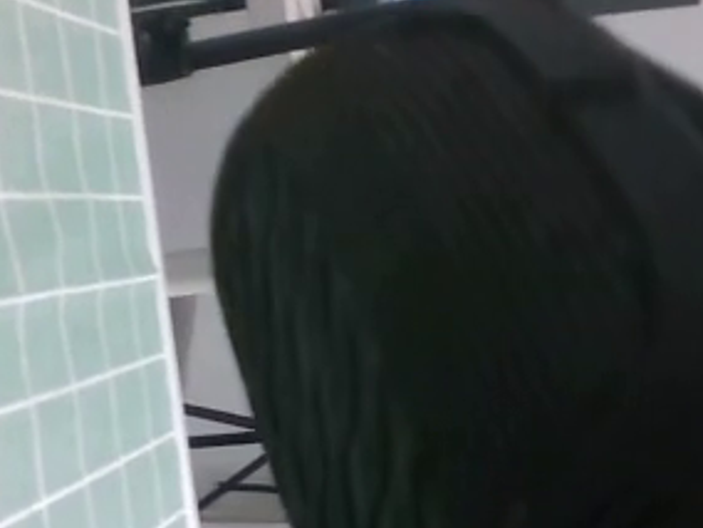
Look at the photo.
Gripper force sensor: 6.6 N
How far away from the viewer does the surface at (97, 506) sit? Answer: 22.8 inches
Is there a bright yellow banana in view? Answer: No, there is no banana in view.
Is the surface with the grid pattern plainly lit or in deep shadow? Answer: It is plainly lit.
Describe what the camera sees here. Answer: A large, dark, rounded object fills most of the view and looks blurry up close. On the left is a pale green surface with a white grid pattern. Behind them are a light grey background and some thin dark bars.
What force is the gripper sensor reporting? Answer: The gripper force sensor reports 6.6 N.
Estimate depth: the point near (553, 524). Answer: 3.4 inches
